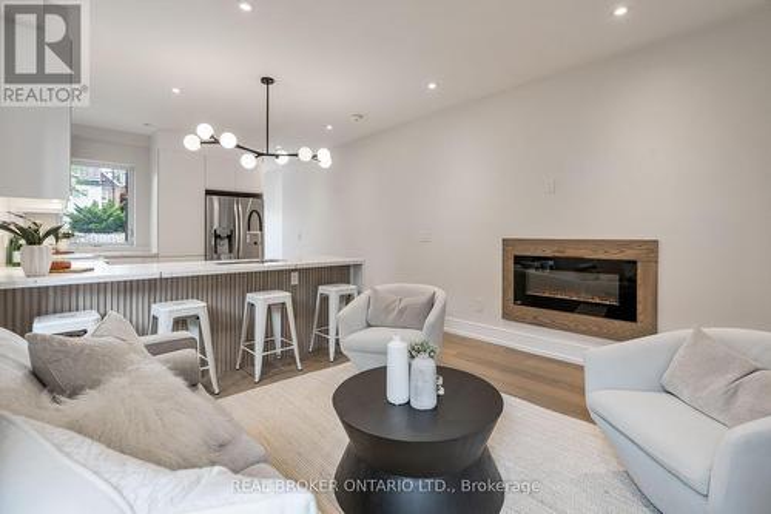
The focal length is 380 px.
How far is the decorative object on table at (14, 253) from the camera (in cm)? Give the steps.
Edges: (14, 237), (11, 266)
Physical span: about 26.6 cm
Span in the image = sqrt((14 - 11)^2 + (266 - 237)^2) = 29 px
Distance from the camera = focal length * physical span / span in the image = 380 * 26.6 / 29 = 348.6 cm
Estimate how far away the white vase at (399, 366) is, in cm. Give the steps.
Edges: (398, 336), (397, 405)
Physical span: about 29.9 cm
Span in the image = sqrt((398 - 397)^2 + (405 - 336)^2) = 69 px
Distance from the camera = focal length * physical span / span in the image = 380 * 29.9 / 69 = 164.7 cm
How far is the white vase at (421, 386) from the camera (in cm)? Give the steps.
Edges: (423, 355), (423, 410)
Physical span: about 23.2 cm
Span in the image = 410 - 355 = 55 px
Distance from the camera = focal length * physical span / span in the image = 380 * 23.2 / 55 = 160.3 cm
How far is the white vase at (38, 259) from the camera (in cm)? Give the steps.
Edges: (36, 245), (36, 277)
Physical span: about 19.7 cm
Span in the image = 277 - 245 = 32 px
Distance from the camera = focal length * physical span / span in the image = 380 * 19.7 / 32 = 233.9 cm
